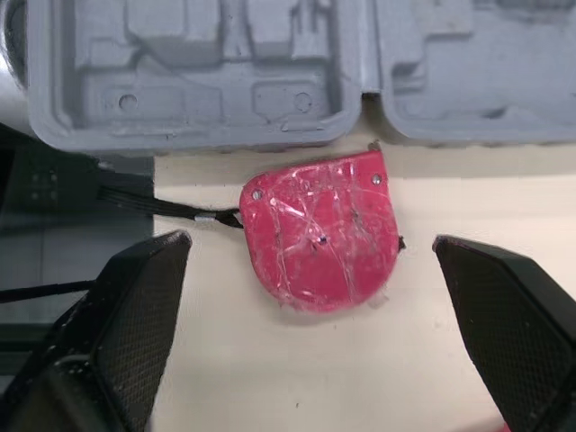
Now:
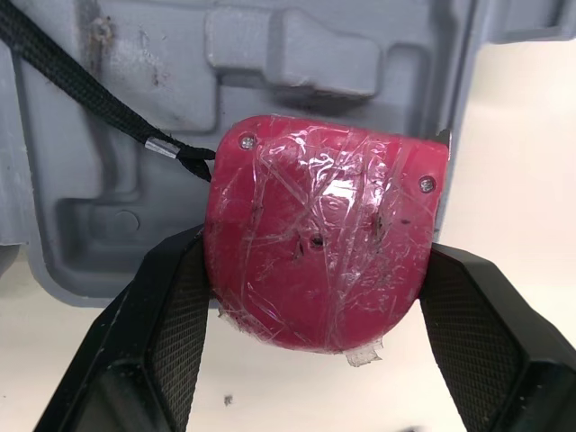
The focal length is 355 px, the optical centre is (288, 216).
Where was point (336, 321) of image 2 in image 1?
moved
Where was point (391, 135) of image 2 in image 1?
moved
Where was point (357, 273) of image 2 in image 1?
moved
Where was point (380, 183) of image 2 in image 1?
moved
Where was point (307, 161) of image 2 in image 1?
moved
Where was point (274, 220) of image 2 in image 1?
moved
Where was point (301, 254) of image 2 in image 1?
moved
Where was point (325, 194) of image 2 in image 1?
moved
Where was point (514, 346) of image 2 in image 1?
on the gripper
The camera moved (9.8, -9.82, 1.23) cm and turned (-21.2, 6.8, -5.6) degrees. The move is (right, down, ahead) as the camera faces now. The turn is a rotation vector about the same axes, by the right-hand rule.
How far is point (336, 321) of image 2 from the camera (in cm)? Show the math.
In image 1: it moved, so can't triangulate
Depth by eye ≈ 8.5 cm
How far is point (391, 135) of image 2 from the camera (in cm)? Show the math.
In image 1: it moved, so can't triangulate
Depth by eye ≈ 8.5 cm
